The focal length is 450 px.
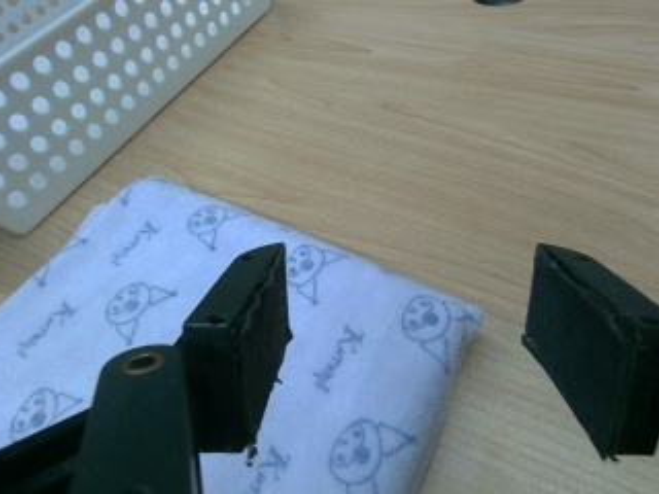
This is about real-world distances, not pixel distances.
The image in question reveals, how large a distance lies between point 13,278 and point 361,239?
0.195m

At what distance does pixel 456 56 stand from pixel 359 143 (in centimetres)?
10.2

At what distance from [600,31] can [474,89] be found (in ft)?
0.333

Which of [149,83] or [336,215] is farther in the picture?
[149,83]

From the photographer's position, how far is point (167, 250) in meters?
0.215

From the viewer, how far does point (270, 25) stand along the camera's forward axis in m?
0.374

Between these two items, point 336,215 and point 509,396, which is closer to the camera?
point 509,396

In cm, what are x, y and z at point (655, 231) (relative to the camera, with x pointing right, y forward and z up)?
(15.1, 19.3, 0.7)

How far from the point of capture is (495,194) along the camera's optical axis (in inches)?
8.86

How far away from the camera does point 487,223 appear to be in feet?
0.708

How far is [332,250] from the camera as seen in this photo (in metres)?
0.199

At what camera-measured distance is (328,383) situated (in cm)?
16.3

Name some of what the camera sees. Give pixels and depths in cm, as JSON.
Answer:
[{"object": "cloth", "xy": [159, 283], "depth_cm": 20.4}]

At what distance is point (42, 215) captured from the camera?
28.3cm

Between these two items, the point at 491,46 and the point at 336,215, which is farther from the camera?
the point at 491,46

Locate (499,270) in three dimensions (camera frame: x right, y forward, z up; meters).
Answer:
(0.078, 0.199, -0.011)

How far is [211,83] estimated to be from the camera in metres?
0.340

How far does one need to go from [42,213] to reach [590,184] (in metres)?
0.311
